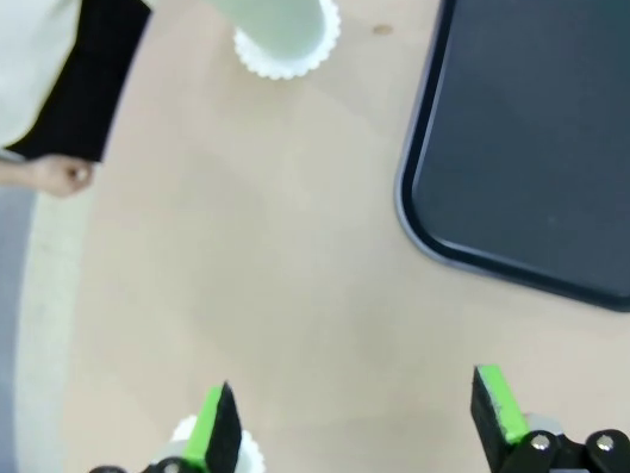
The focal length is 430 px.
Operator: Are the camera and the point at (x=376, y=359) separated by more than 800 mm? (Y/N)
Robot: N
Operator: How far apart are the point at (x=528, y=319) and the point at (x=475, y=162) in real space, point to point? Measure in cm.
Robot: 13.6 cm
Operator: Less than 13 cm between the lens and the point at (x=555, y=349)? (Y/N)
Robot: N
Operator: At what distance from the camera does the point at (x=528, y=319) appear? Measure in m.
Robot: 0.322 m
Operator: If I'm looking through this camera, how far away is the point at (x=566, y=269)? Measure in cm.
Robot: 31.2 cm
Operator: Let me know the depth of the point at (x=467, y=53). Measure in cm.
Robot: 32.8 cm
